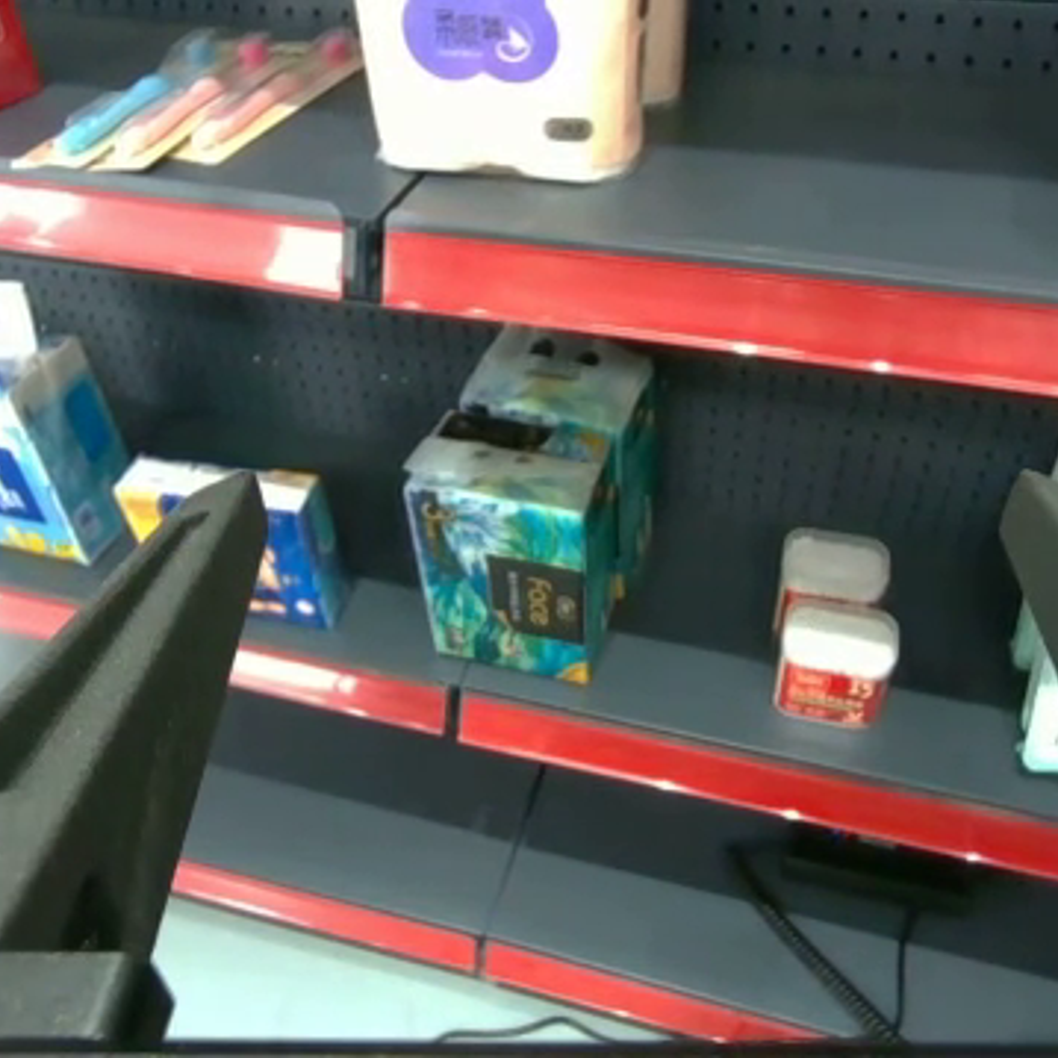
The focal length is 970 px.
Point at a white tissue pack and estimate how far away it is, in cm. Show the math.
Pixel: (499, 72)
Edge pixels: (372, 89), (640, 89)
Span in the image = 640 − 372 = 268 px
True span ≈ 14.8 cm
Depth = focal length × true span ÷ span in the image = 970 × 14.8 ÷ 268 = 53.6 cm
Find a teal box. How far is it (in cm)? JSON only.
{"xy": [505, 478], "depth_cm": 66.2}
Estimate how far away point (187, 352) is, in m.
0.957
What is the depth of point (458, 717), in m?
0.760
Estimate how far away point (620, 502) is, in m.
0.748
